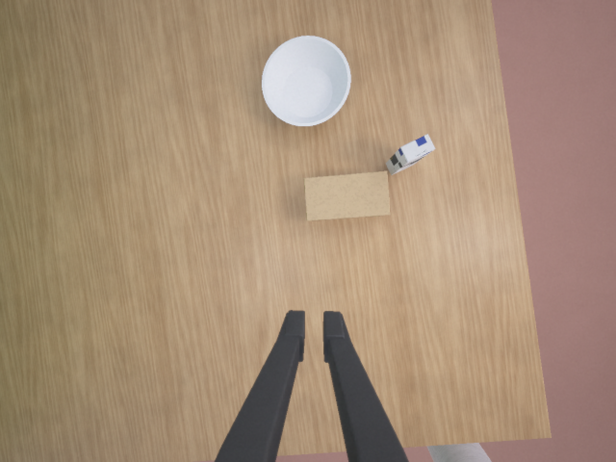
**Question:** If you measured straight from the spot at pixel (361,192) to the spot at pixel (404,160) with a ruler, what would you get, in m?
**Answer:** 0.066

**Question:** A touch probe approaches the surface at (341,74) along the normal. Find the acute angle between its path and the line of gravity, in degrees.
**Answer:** 54

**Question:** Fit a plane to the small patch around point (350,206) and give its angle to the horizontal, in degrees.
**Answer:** 0

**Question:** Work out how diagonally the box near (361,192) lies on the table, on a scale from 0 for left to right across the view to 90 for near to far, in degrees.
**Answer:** 4

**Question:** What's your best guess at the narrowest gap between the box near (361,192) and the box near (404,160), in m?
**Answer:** 0.013

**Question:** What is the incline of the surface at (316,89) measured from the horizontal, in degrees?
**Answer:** 0

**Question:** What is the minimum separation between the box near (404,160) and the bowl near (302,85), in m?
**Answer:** 0.094

